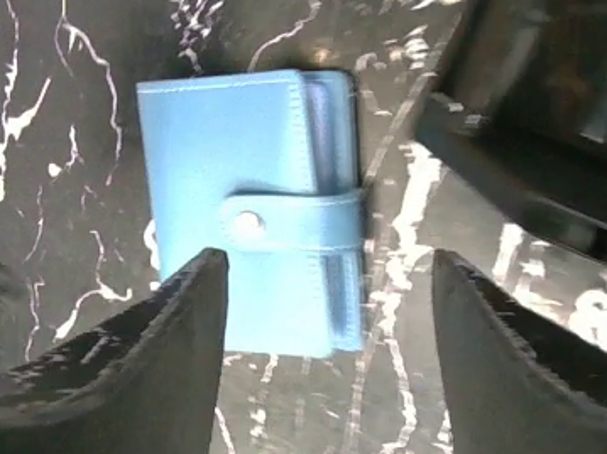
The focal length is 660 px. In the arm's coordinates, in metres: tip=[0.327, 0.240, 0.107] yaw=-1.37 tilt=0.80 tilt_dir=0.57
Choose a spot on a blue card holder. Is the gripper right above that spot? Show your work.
Blue card holder: pixel (252, 167)
Where the gripper would land: (425, 203)
Offset right in the image ≈ -0.058 m
Offset up in the image ≈ 0.013 m
Image right, in the arm's axes = (cos(yaw), sin(yaw)) = (cos(-1.37), sin(-1.37)) = (0.199, -0.980)
Image up, in the arm's axes = (-sin(yaw), cos(yaw)) = (0.980, 0.199)
Move = offset right × image right + offset up × image up = -0.058 × (0.199, -0.980) + 0.013 × (0.980, 0.199) = (0.001, 0.059) m
New position = tip + move = (0.327, 0.240) + (0.001, 0.059) = (0.328, 0.299) m
Length of the move = √(0.001² + 0.059²) = 0.059 m
Lined up (within 0.02 m)? 0.059 ≥ 0.02, so no
